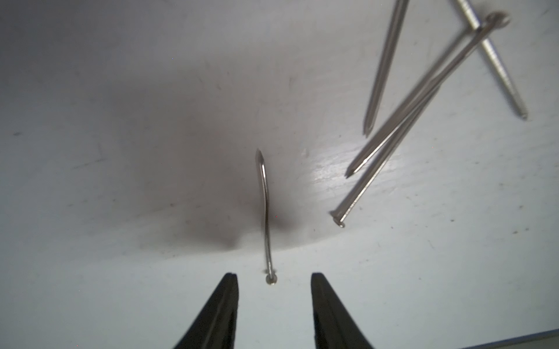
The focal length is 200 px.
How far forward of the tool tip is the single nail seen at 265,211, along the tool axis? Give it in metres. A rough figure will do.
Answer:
0.02m
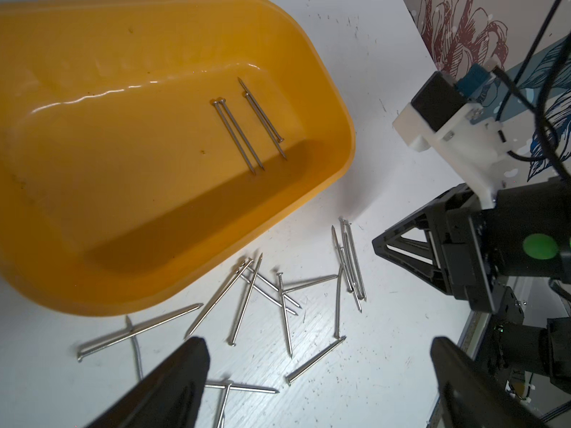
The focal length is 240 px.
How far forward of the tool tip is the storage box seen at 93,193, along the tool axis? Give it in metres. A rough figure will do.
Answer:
0.10m
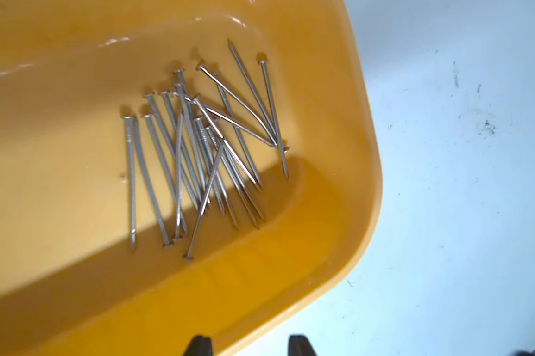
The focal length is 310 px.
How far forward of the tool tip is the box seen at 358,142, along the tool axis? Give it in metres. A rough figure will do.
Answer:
0.09m
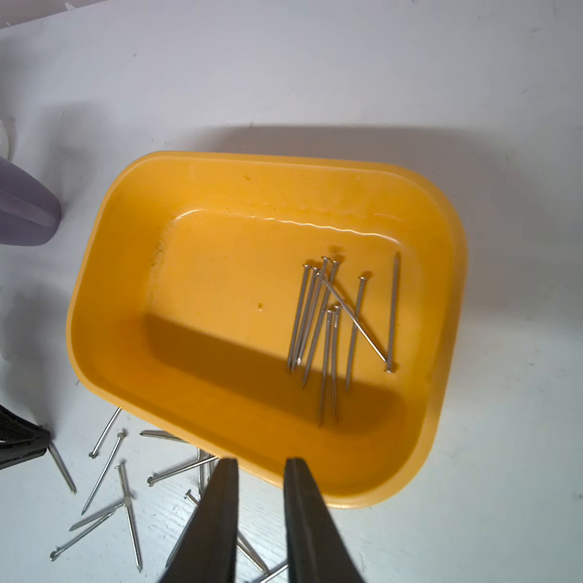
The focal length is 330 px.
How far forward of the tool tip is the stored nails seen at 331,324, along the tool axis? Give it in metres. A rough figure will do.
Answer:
0.13m
